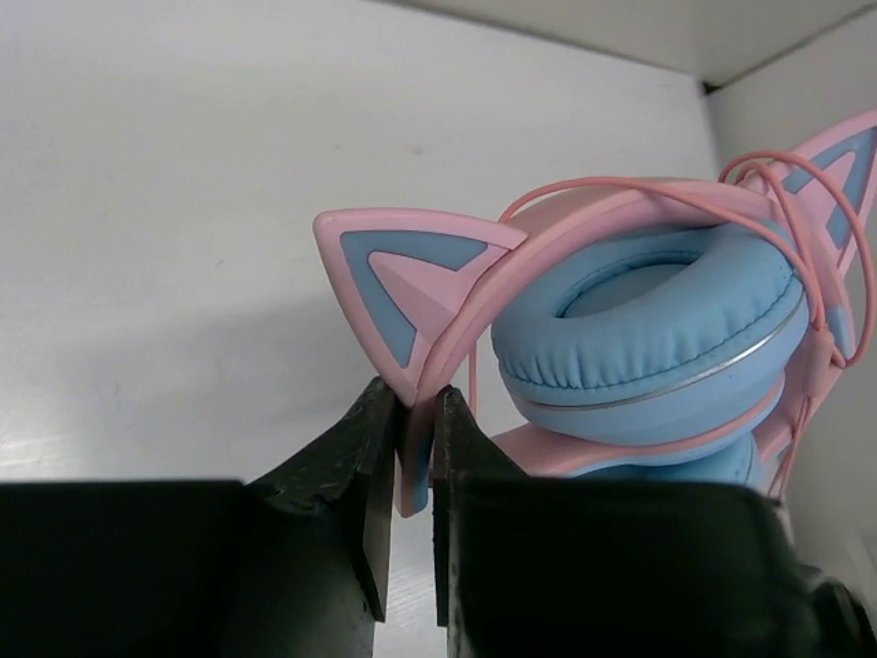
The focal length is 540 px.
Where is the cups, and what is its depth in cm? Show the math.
Location: (644, 342)
Edges: (504, 380), (804, 292)
Size in pixels = sqrt((804 - 504)^2 + (380 - 292)^2) = 313 px
Real size ≈ 8.5 cm
Distance = focal length * real size / size in pixels = 540 * 8.5 / 313 = 14.7 cm
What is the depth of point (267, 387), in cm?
39.4
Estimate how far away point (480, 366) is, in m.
0.498
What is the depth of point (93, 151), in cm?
35.0
